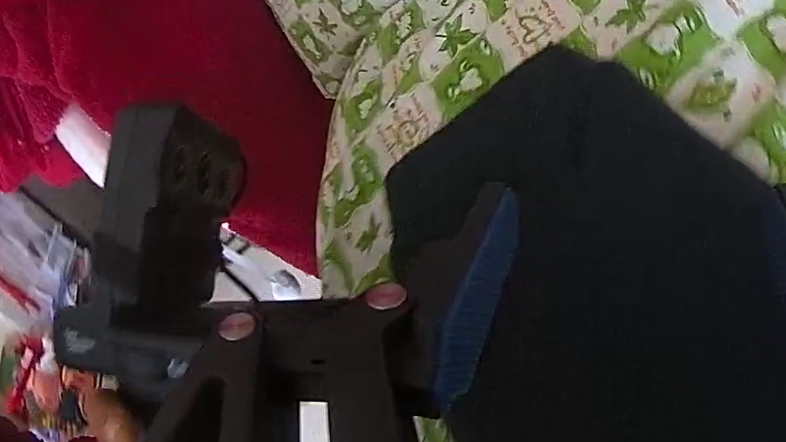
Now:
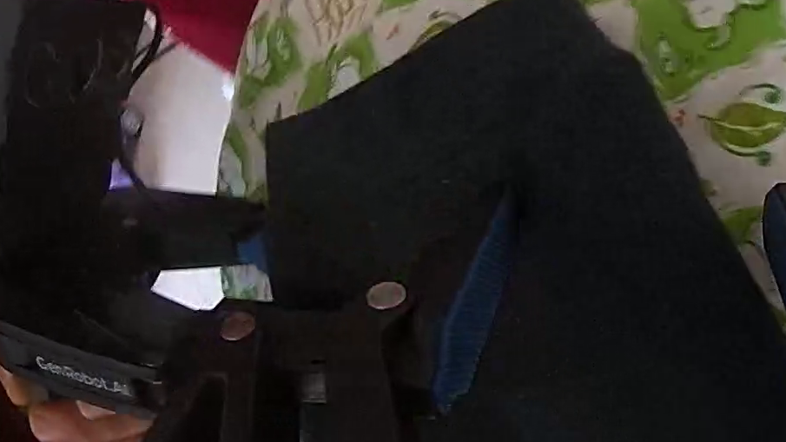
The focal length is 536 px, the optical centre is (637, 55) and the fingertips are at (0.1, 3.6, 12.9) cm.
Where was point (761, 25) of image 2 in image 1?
[698, 41]
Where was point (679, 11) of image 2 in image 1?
[646, 49]
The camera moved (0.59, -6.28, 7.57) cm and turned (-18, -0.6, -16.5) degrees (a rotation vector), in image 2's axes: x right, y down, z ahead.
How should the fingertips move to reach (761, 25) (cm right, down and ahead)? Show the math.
Same point in image 1: (698, 41)
Lens distortion: small
Corrected for the turn = (698, 41) rotated by (18, 0.6, 16.5) degrees = (734, -112)
Disparity in y = -112 - 25 = -137 px
Pixels from centre = -112 - 55 = -167 px
Depth = (focal length · move down - pixels from centre · move ahead) / disparity = (536 · (-6.28) - (-167) · 7.57) / (-137) = (-3366.08 - (-1264.19)) / (-137) = -2101.89 / (-137) = 15.3 cm
Right of the camera = (x - centre x) · depth / focal length = (761 - 637) · 15.3 / 536 = 3.5 cm
Down from the camera = (y - centre y) · depth / focal length = (25 - 55) · 15.3 / 536 = -0.9 cm
Offset = (right, down, depth) - fingertips = (3.5, -0.9, 15.3) - (0.1, 3.6, 12.9) = (3.4, -4.5, 2.4) cm
Is that point where the fingertips would close? no
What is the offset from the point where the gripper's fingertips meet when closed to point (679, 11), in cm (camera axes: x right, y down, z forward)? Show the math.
Same point in image 1: (646, 49)
Lens distortion: small
Corrected for the turn = (646, 49) rotated by (18, 0.6, 16.5) degrees = (679, -119)
Disparity in y = -119 - 11 = -130 px
Pixels from centre = -119 - 55 = -174 px
Depth = (focal length · move down - pixels from centre · move ahead) / disparity = (536 · (-6.28) - (-174) · 7.57) / (-130) = (-3366.08 - (-1317.18)) / (-130) = -2048.9 / (-130) = 15.8 cm
Right of the camera = (x - centre x) · depth / focal length = (679 - 637) · 15.8 / 536 = 1.2 cm
Down from the camera = (y - centre y) · depth / focal length = (11 - 55) · 15.8 / 536 = -1.3 cm
Offset = (right, down, depth) - fingertips = (1.2, -1.3, 15.8) - (0.1, 3.6, 12.9) = (1.1, -4.9, 2.9) cm
Is that point where the fingertips would close? no
